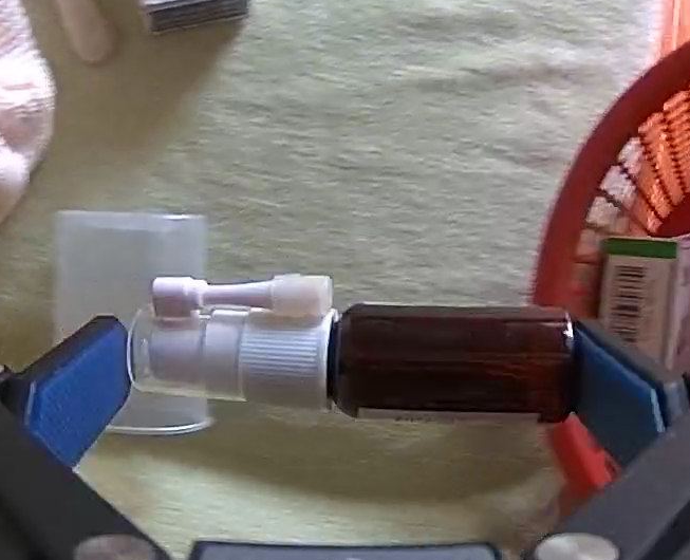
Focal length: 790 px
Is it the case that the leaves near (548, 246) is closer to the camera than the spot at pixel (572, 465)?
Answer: No leaves in this image.
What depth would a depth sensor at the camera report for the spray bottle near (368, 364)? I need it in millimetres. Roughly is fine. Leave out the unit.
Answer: 134
